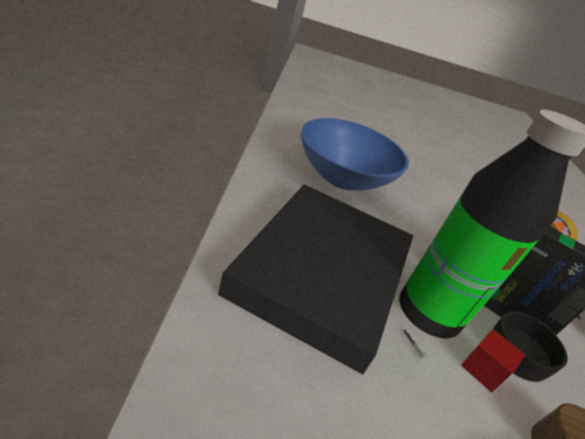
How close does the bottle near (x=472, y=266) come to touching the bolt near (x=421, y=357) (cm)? 1.3
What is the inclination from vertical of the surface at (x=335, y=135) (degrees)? 36
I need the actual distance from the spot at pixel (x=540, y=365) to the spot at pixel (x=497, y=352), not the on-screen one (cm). 3.7
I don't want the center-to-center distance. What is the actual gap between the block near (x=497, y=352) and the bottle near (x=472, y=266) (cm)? 1.5
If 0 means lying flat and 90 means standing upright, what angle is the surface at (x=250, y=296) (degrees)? 90
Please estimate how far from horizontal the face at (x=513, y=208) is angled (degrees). 68
